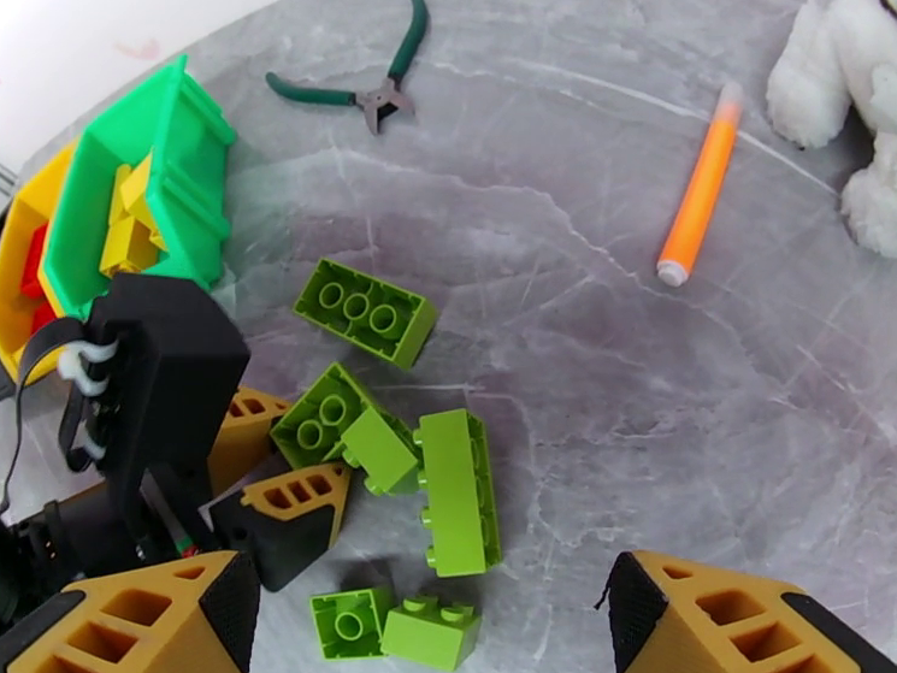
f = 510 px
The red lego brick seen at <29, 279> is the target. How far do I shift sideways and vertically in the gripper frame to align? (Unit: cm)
34.5 cm left, then 2.7 cm down

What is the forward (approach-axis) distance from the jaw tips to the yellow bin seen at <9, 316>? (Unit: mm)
227 mm

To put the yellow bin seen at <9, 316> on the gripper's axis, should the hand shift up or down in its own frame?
down

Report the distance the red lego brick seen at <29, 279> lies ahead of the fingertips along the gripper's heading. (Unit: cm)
25.5 cm

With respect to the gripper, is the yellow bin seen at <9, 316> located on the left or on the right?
left

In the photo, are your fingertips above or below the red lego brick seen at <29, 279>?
below

